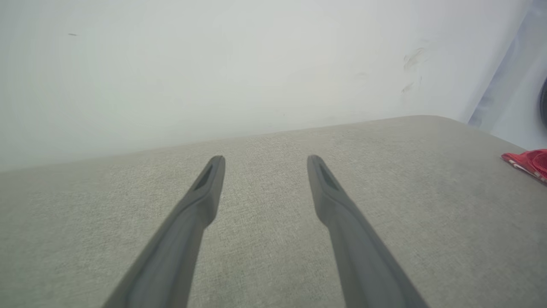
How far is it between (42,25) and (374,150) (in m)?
0.59

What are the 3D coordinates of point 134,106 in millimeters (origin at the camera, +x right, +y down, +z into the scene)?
(-287, -81, 433)

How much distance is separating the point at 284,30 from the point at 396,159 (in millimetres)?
353

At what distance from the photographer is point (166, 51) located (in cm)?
40.6

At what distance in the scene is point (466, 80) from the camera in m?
0.76

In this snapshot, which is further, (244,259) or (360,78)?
(360,78)

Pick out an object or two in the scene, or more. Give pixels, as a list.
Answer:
- shirt [529,160]

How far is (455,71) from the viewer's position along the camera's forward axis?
0.71 m

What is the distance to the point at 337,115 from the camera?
631 millimetres

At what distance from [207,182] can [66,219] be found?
0.22 m

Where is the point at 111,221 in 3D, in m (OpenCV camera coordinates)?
(-0.156, 0.075, 0.199)

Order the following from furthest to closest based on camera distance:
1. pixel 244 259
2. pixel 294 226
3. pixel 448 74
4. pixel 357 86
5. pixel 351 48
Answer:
1. pixel 448 74
2. pixel 357 86
3. pixel 351 48
4. pixel 294 226
5. pixel 244 259

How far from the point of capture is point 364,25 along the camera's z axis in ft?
1.71

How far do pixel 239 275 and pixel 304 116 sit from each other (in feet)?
1.58

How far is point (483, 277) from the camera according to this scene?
16.6 cm

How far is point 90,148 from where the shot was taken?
0.44m

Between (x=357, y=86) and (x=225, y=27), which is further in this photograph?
(x=357, y=86)

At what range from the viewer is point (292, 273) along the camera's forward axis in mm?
165
